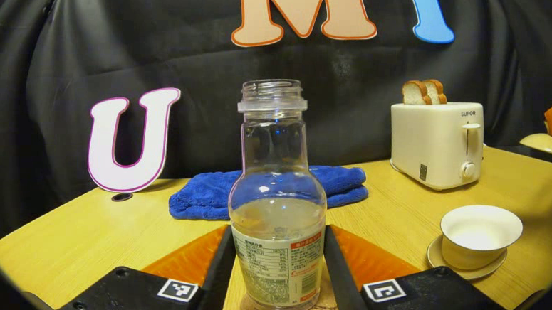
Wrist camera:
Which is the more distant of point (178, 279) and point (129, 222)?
Point (129, 222).
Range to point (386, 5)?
40.1 centimetres.
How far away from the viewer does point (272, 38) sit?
42.6 centimetres.
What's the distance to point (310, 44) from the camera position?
43.7 centimetres.
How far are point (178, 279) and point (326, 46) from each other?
51.5 centimetres.
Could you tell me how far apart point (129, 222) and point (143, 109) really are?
33.2 centimetres.
